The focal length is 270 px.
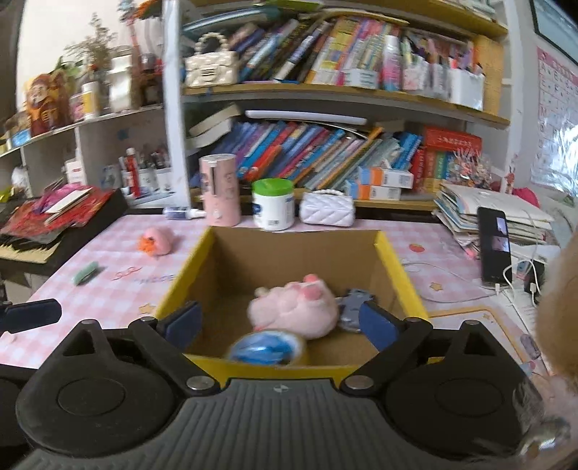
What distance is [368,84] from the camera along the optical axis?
52.8 cm

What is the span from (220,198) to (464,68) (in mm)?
705

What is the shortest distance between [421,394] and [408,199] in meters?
0.730

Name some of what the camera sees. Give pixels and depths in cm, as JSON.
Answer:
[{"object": "white purse", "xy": [327, 210], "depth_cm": 60.2}, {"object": "pink plush", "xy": [294, 311], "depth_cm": 29.8}, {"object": "green-lidded jar", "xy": [273, 204], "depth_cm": 58.1}, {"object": "pink cylinder", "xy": [219, 190], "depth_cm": 58.3}, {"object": "phone", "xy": [493, 246], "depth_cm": 40.5}, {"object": "blue tape roll", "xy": [267, 349], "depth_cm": 26.3}]

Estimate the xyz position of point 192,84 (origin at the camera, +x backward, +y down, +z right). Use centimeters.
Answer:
(-55.8, -38.1, -21.1)

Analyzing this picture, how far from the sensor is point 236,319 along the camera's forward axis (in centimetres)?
36.6

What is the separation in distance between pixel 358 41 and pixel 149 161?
798mm

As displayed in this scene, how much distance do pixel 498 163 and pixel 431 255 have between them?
0.438 m

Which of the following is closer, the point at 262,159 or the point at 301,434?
the point at 301,434

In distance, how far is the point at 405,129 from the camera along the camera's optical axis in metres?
0.701

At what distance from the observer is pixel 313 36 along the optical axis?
1.770 feet

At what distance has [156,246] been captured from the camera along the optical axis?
50.1 centimetres

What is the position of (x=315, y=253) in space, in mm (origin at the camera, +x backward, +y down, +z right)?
(-369, 19, 50)

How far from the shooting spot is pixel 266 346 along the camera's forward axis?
0.267 m

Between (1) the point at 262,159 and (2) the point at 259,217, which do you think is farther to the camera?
(1) the point at 262,159

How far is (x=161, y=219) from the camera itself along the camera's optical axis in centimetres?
68.3

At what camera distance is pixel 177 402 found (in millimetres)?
48

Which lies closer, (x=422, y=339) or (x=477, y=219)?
(x=422, y=339)
